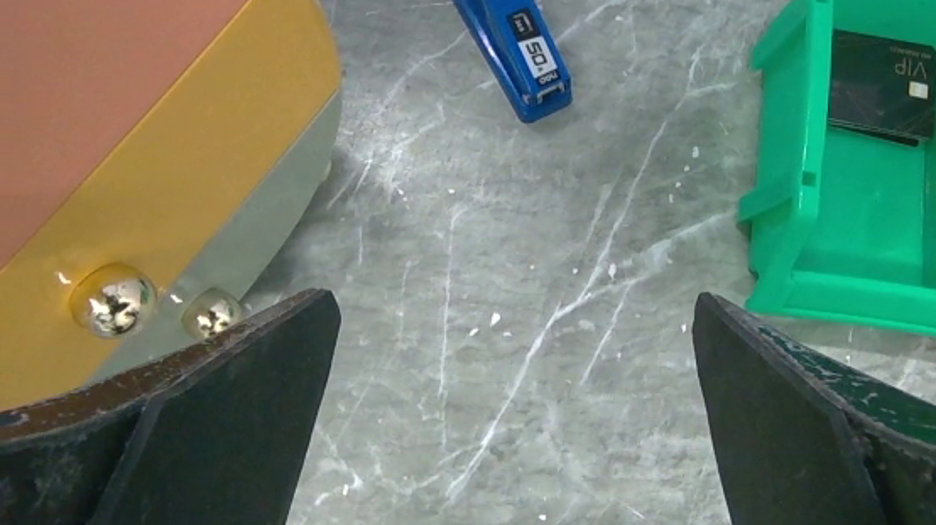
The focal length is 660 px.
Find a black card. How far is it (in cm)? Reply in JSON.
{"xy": [884, 80], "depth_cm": 37.5}
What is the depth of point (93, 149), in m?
0.17
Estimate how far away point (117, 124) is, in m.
0.17
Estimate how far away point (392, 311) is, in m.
0.34
